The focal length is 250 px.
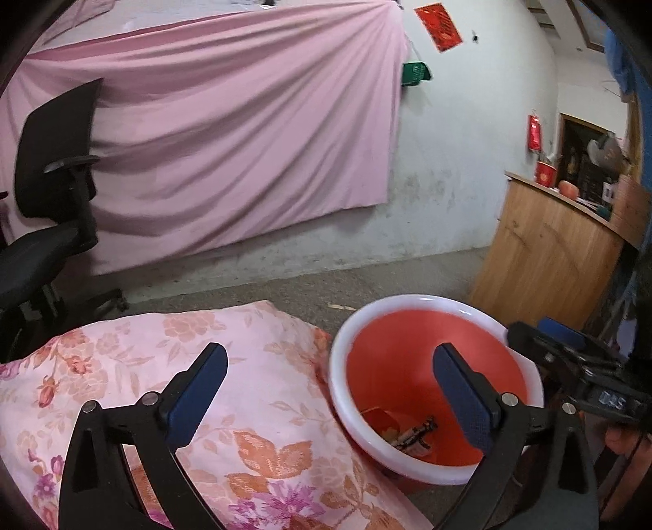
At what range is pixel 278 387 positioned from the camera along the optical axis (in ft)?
0.639

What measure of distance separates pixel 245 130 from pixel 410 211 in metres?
0.968

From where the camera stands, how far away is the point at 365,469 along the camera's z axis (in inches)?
6.10

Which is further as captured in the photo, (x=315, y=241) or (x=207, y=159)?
(x=315, y=241)

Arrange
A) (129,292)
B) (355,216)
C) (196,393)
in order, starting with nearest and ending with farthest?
(196,393)
(129,292)
(355,216)

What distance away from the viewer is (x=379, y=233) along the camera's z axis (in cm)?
131.1

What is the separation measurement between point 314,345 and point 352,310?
75.5 cm

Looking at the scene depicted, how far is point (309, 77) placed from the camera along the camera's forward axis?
28.63 inches

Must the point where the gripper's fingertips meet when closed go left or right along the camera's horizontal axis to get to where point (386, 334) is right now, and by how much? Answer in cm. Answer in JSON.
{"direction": "right", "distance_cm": 8.3}

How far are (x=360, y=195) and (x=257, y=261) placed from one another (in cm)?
54.5

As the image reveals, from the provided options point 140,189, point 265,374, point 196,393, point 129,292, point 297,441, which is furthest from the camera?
point 129,292

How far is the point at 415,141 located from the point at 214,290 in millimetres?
1236

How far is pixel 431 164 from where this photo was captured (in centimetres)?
122.2

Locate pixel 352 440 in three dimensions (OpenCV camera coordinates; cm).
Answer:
(2.2, 14.4, 18.3)

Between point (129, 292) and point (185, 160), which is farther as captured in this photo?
point (129, 292)

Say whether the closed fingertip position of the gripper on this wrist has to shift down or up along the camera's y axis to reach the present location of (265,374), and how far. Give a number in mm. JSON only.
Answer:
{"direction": "down", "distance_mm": 53}

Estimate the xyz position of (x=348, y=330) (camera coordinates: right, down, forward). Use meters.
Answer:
(0.025, 0.063, 0.284)

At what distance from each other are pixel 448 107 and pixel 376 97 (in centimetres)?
56.4

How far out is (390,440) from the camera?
379mm

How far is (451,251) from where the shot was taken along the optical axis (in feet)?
5.593

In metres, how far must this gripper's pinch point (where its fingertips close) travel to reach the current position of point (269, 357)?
0.117

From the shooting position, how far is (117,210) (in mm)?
626

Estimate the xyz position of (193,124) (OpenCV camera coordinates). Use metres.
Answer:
(-0.446, -0.505, 0.635)

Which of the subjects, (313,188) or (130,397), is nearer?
(130,397)

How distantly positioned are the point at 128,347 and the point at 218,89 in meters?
0.845

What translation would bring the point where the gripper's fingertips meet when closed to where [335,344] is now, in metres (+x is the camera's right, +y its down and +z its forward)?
(0.009, 0.039, 0.131)

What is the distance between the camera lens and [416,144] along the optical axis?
3.650 feet
